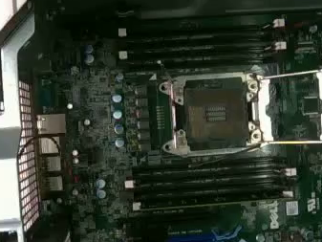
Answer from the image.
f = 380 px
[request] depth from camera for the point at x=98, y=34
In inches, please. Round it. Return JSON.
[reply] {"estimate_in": 14}
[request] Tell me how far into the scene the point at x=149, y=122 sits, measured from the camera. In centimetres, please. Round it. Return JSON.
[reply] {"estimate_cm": 35}
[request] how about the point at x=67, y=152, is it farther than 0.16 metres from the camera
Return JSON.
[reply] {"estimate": true}
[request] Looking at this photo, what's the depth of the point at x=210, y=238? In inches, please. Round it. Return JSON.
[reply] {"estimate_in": 14}
